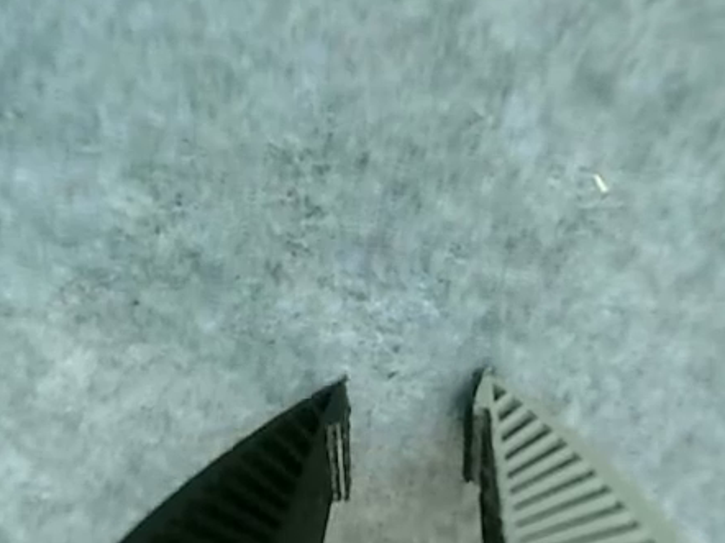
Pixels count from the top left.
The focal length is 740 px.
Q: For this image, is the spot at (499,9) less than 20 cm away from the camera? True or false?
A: true
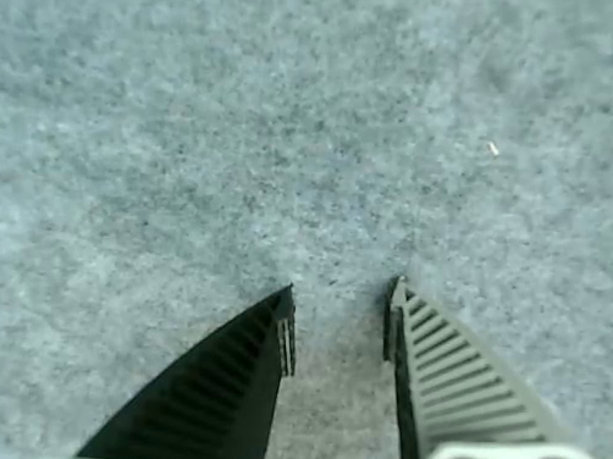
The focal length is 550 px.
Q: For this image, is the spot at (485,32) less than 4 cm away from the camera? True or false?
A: false
